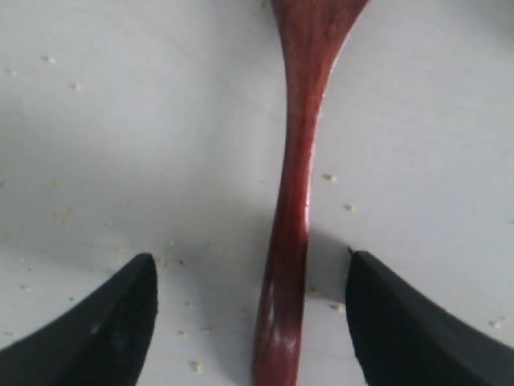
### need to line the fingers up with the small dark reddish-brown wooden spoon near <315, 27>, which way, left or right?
right

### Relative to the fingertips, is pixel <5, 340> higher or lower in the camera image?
lower

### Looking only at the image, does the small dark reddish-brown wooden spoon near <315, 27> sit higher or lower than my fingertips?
higher

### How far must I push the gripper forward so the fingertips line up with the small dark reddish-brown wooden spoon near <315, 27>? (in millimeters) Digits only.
8

